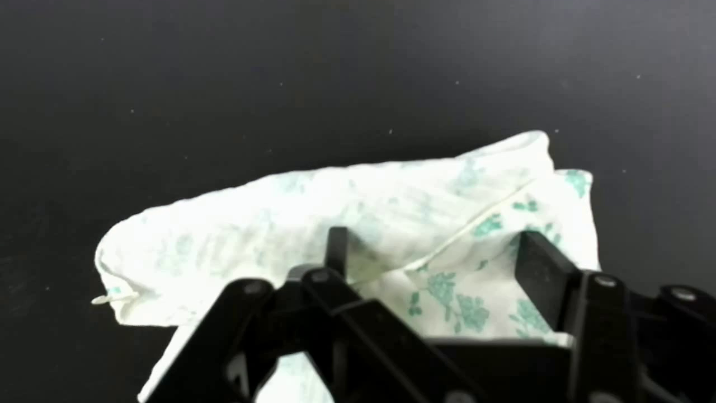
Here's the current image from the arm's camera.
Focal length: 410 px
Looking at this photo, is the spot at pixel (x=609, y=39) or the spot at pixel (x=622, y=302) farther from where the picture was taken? the spot at pixel (x=609, y=39)
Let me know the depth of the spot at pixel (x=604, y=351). approximately 8.4 centimetres
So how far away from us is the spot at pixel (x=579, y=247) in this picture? approximately 15.1 centimetres
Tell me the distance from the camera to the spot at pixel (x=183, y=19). approximately 16.8 centimetres
